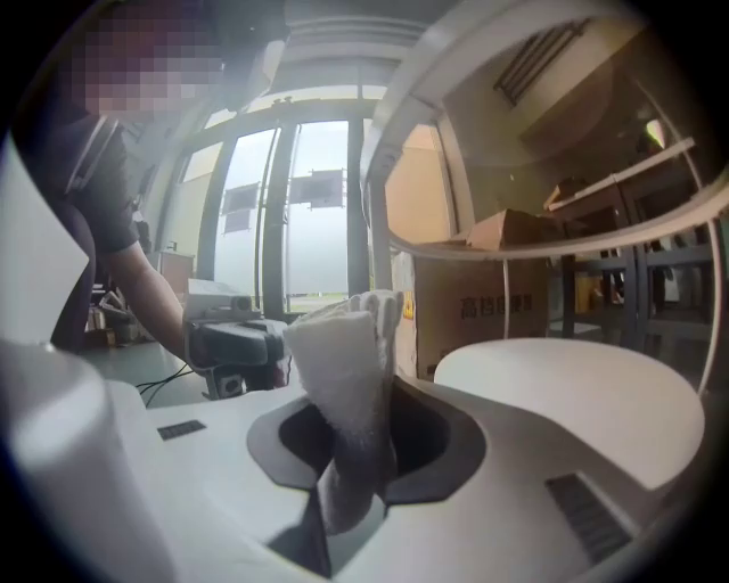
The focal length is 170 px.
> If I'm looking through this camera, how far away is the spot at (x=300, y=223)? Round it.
I'd say 1.50 m.
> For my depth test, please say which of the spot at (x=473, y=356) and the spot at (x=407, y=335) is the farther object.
The spot at (x=407, y=335), it's more distant.
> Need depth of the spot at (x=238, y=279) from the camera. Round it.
Somewhere near 1.45 m.
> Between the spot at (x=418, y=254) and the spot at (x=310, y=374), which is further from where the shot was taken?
The more distant is the spot at (x=418, y=254).
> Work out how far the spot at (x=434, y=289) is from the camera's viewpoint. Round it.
It's about 0.53 m away.
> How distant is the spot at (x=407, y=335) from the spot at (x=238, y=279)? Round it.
Around 1.66 m, point to point.
